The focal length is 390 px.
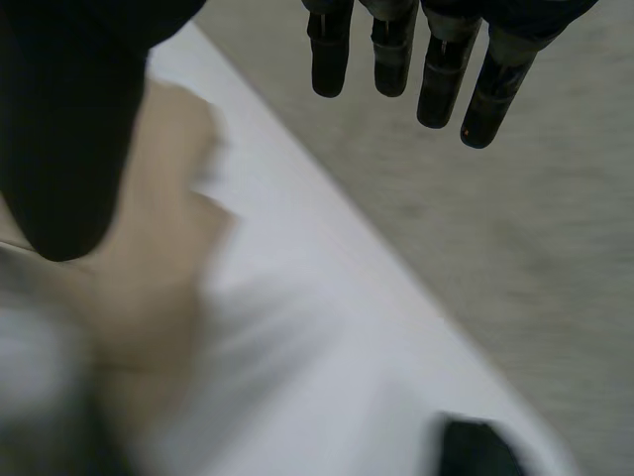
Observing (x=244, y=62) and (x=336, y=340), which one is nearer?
(x=336, y=340)

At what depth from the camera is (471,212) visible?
1.961ft

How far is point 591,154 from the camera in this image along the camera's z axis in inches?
20.25

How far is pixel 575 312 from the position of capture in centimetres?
54.8

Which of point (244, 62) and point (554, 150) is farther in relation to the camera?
point (244, 62)

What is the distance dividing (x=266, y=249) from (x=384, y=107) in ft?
1.179

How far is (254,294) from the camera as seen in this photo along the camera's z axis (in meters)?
0.354

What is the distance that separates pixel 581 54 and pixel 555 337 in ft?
1.282

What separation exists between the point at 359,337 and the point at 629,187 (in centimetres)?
40.7

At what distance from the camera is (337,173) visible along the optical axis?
0.698 metres

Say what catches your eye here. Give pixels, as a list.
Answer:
- tan cloth (150,269)

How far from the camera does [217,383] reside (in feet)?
0.881

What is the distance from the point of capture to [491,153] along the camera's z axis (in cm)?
57.3

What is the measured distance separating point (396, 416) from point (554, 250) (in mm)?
353

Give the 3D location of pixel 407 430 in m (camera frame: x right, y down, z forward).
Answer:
(0.089, 0.185, 0.365)

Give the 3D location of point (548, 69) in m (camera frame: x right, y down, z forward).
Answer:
(0.319, -0.224, 0.525)

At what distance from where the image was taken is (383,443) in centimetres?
33.3

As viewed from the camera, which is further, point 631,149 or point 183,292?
point 631,149
